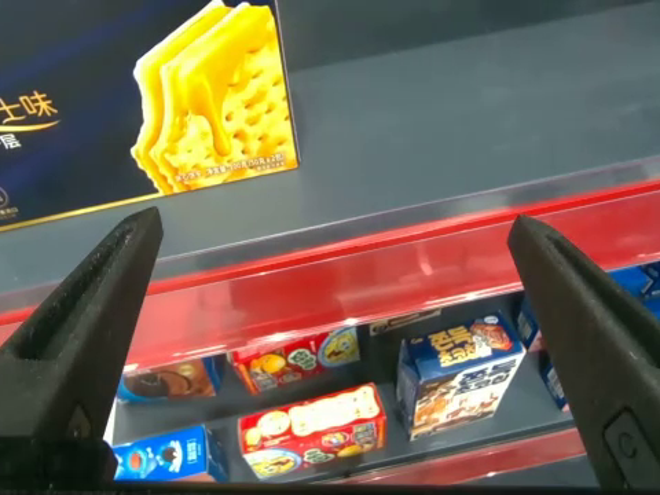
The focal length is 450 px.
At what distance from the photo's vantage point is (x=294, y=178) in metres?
0.217

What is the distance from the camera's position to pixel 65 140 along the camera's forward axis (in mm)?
180

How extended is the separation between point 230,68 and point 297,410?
0.363 metres

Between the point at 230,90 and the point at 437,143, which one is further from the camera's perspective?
the point at 437,143

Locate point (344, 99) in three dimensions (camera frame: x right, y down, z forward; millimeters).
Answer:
(8, -82, 253)

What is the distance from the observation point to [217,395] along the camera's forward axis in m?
0.535

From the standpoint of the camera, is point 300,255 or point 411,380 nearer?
point 300,255

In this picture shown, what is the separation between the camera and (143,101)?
176mm

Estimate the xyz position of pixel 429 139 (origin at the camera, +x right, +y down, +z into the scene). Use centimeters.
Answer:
(4.9, -5.4, 23.0)

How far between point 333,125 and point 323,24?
109mm

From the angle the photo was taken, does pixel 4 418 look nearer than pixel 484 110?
Yes

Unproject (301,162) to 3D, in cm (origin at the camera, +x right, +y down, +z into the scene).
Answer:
(-1.4, -4.2, 22.3)

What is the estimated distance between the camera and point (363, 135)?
9.22 inches

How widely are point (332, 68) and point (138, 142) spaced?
13.4 cm

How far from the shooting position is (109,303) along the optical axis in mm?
90

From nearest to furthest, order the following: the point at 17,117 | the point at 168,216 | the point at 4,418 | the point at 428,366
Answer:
the point at 4,418 → the point at 17,117 → the point at 168,216 → the point at 428,366

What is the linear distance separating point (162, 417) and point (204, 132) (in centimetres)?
43.7

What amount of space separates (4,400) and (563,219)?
223 millimetres

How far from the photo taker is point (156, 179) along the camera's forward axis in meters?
0.204

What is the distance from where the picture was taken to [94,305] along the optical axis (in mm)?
86

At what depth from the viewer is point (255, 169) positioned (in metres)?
0.213

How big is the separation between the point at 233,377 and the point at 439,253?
405 mm

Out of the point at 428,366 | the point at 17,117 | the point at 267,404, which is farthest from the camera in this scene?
the point at 267,404
